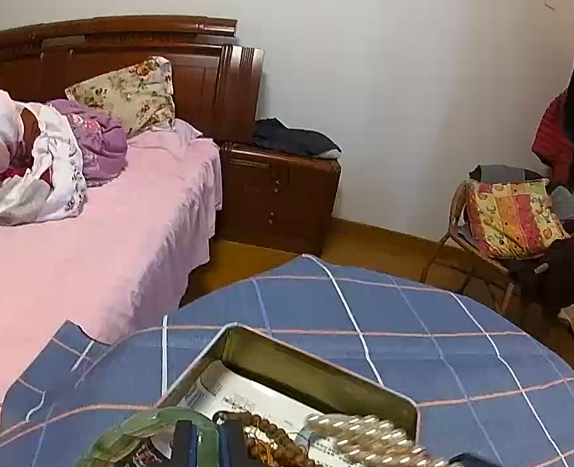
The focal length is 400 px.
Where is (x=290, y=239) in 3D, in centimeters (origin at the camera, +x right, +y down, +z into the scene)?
(1.8, 2.7, 188.7)

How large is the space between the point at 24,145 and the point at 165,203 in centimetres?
42.1

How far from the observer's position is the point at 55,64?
5.446 ft

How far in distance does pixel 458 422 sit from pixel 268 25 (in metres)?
2.012

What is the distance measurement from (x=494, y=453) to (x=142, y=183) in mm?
1118

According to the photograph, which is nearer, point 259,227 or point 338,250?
point 259,227

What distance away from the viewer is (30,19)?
1.693m

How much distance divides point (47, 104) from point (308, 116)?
1.319 meters

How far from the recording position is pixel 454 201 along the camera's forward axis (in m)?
1.593

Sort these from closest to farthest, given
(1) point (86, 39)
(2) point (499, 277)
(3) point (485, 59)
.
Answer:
(2) point (499, 277)
(1) point (86, 39)
(3) point (485, 59)

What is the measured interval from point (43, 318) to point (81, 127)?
0.767 m

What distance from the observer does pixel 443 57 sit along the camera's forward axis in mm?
1955

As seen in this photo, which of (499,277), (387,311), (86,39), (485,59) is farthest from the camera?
(485,59)

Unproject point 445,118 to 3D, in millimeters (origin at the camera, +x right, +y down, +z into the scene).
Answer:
(911, -687, 2089)

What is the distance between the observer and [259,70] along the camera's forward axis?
1776 millimetres

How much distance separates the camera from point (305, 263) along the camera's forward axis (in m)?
0.481

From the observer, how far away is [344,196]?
7.383ft

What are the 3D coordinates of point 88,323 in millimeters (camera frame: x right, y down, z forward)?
(-290, 125, 523)

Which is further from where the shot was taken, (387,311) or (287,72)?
(287,72)

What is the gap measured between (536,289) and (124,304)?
4.426 ft

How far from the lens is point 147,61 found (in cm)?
164.1

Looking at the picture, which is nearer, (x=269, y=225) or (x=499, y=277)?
(x=499, y=277)

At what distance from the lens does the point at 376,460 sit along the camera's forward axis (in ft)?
0.409
